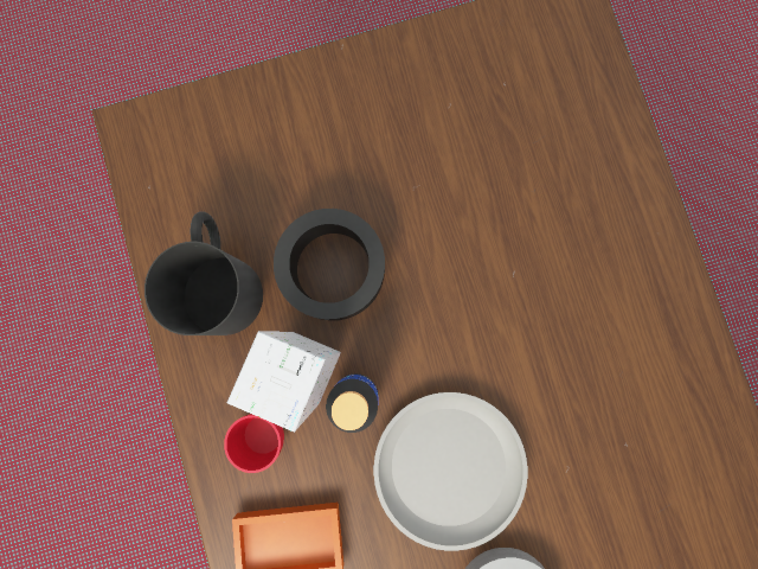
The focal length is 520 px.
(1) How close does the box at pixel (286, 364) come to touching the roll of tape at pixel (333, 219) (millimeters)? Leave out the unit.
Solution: 22
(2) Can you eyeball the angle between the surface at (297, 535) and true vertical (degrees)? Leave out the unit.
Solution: 90
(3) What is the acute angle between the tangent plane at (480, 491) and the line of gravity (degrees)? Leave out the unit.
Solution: 90
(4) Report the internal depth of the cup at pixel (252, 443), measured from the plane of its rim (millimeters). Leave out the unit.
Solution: 45
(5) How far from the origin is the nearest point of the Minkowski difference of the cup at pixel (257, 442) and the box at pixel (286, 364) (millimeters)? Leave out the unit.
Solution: 23
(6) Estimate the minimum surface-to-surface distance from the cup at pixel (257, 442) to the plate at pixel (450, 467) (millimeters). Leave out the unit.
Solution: 90
